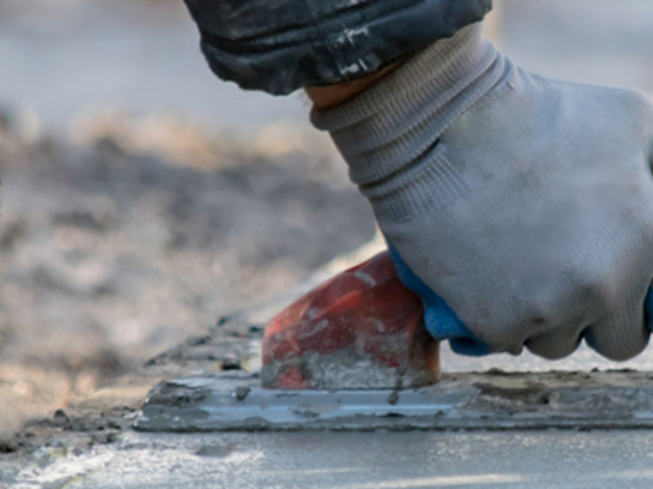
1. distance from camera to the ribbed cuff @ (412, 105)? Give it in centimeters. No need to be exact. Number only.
93
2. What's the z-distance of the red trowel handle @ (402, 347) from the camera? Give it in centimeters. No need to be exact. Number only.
98
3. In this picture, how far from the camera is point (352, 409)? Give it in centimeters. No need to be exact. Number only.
96
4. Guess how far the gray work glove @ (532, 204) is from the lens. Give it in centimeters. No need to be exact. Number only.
92
